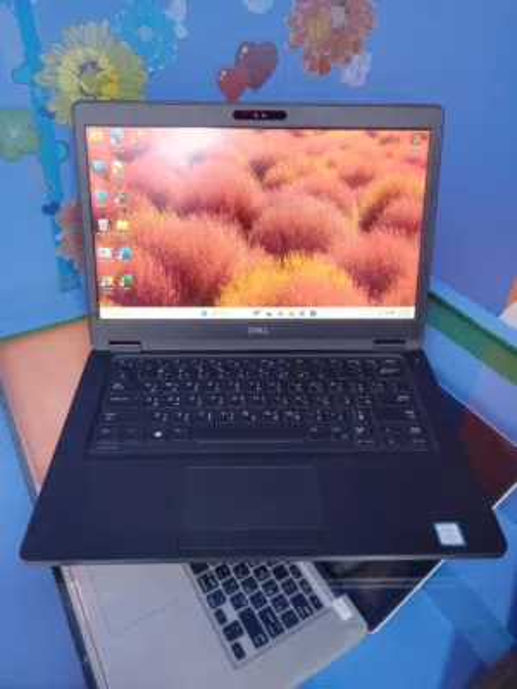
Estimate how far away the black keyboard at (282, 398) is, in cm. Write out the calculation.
Edges: (98, 409), (420, 407)
Actual span ~ 29.0 cm
Span in pixels = sqrt((420 - 98)**2 + (409 - 407)**2) = 322 px
Focal length ~ 520 px
Distance = focal length * actual span / span in pixels = 520 * 29.0 / 322 = 46.8 cm
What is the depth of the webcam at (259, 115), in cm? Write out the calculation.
Edges: (232, 115), (287, 115)
Actual span ~ 4.8 cm
Span in pixels = 287 - 232 = 55 px
Distance = focal length * actual span / span in pixels = 520 * 4.8 / 55 = 45.4 cm
